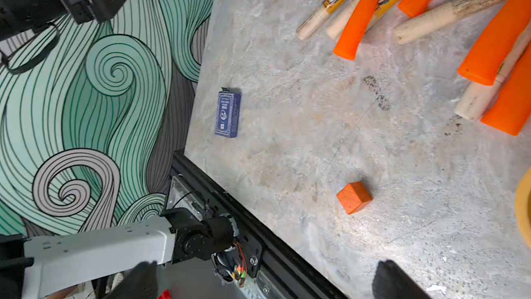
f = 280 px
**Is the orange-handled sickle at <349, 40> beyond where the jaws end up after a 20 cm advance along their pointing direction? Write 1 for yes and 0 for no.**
1

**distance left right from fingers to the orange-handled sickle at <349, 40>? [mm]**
115 mm right

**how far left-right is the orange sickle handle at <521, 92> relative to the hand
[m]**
0.250 m right

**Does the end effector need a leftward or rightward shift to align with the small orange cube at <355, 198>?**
Right

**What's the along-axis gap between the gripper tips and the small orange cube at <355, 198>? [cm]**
22.7 cm

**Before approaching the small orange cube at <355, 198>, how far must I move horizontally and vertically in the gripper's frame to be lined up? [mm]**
126 mm right / 169 mm down

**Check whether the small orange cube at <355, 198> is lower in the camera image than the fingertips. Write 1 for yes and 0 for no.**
0

